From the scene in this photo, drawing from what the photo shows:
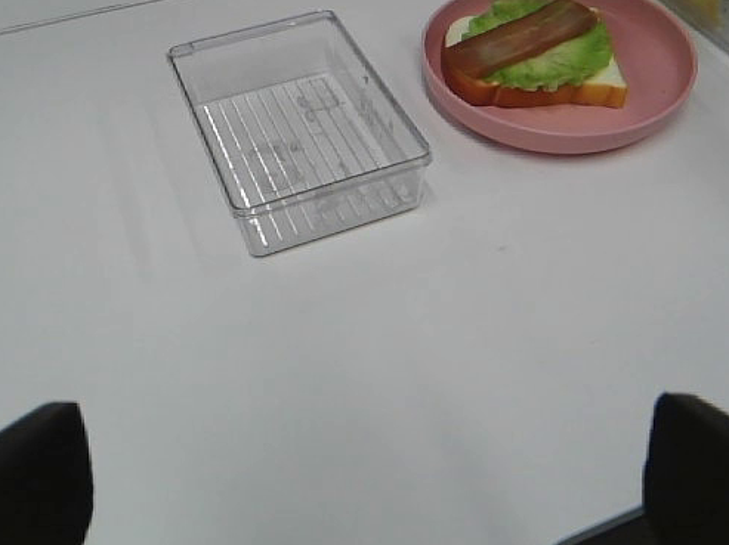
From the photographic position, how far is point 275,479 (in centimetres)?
37.6

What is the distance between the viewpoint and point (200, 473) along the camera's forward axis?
379mm

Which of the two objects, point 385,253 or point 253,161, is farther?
point 253,161

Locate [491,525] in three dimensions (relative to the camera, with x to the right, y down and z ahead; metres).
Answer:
(0.062, 0.123, 0.359)

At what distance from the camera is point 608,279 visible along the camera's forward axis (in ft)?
1.494

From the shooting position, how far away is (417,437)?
38.9cm

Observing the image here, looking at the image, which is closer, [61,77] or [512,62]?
[512,62]

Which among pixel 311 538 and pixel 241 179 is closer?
pixel 311 538

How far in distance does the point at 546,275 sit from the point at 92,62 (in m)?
0.417

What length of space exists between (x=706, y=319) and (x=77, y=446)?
15.84 inches

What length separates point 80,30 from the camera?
64.6 centimetres

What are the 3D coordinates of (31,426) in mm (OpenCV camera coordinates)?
(-47, 22, 106)

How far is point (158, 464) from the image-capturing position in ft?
1.256

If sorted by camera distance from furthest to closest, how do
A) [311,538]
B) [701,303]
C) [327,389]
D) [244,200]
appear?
1. [244,200]
2. [701,303]
3. [327,389]
4. [311,538]

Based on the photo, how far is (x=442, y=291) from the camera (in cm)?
45.2

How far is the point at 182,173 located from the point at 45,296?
129 millimetres

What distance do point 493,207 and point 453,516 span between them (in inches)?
8.57

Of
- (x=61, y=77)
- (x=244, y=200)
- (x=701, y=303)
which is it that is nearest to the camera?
(x=701, y=303)

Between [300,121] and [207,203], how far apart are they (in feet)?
0.346

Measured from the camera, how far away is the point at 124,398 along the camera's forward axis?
0.408 metres

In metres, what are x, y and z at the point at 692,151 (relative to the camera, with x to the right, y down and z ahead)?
(0.238, -0.088, 0.530)

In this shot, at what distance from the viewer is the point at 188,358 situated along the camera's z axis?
424 millimetres

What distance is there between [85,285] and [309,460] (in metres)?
0.188
